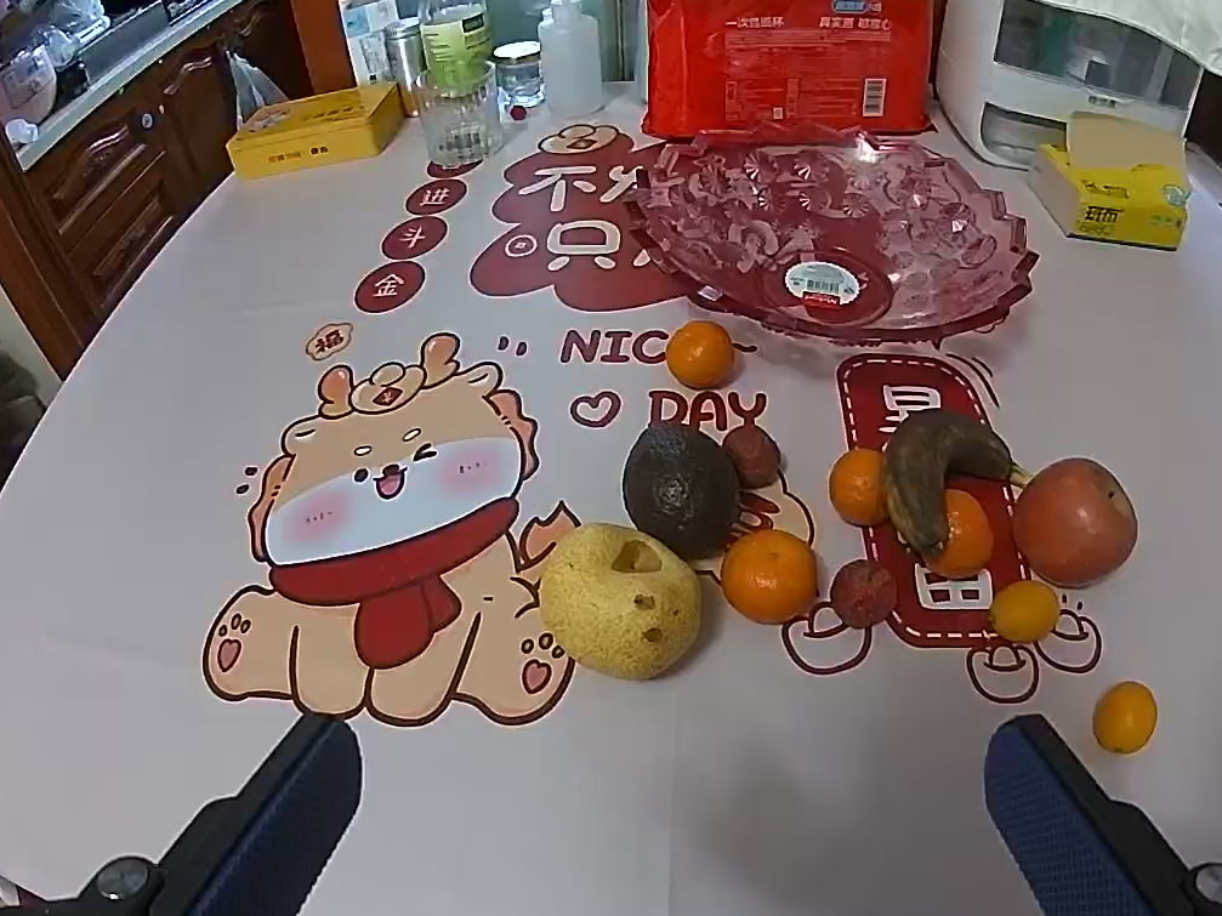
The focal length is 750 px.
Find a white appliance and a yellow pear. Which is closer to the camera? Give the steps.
White appliance: pixel (1081, 18), depth ≈ 49.3 cm
Yellow pear: pixel (619, 601), depth ≈ 30.3 cm
Comparison: 30.3 < 49.3
Closer: yellow pear
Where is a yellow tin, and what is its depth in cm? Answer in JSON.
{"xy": [317, 130], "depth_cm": 64.2}
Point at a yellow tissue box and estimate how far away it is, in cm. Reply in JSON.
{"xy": [1117, 192], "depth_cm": 53.3}
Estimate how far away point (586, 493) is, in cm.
40.9
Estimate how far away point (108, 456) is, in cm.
43.8
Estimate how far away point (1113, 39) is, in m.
0.50
